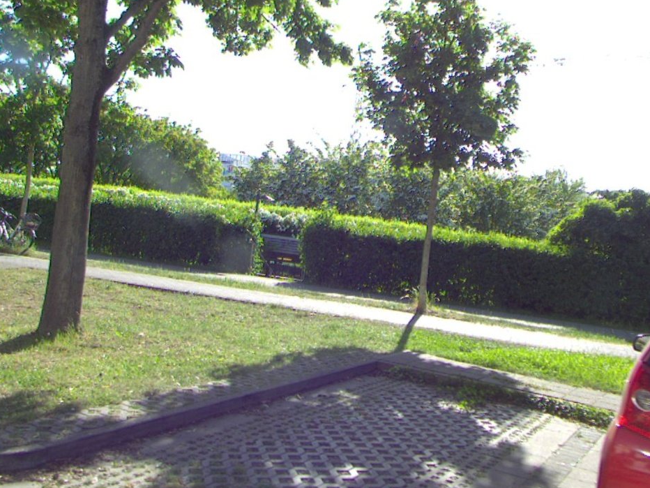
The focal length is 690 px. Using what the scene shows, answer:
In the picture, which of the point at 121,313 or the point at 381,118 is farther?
the point at 381,118

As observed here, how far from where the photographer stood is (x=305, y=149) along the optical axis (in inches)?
1463

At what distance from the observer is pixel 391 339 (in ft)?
31.7

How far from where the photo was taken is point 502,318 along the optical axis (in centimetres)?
1387

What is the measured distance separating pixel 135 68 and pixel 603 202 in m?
12.2

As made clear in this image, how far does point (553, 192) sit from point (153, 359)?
35.1 m

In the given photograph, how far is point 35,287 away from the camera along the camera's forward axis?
11528mm

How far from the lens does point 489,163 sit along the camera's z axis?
1216 centimetres

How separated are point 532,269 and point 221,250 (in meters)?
8.29

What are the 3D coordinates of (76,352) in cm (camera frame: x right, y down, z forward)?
(-255, 107, 702)

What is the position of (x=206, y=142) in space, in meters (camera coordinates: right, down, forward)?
(-7.28, -5.99, 42.30)

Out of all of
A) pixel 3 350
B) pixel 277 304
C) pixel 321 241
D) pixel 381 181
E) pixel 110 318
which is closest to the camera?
pixel 3 350

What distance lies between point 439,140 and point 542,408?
258 inches

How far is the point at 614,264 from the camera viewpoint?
15.5 metres

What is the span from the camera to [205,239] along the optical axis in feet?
62.2

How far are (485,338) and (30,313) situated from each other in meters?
6.53

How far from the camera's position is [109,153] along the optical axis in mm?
38890

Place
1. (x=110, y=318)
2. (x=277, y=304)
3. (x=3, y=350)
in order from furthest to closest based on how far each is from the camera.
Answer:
(x=277, y=304), (x=110, y=318), (x=3, y=350)

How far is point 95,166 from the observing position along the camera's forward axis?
780cm

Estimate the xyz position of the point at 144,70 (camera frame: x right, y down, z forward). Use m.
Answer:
(-2.10, -1.94, 8.06)

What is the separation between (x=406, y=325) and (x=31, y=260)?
8996 mm

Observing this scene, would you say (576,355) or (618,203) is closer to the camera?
(576,355)

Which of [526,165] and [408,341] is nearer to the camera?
[408,341]
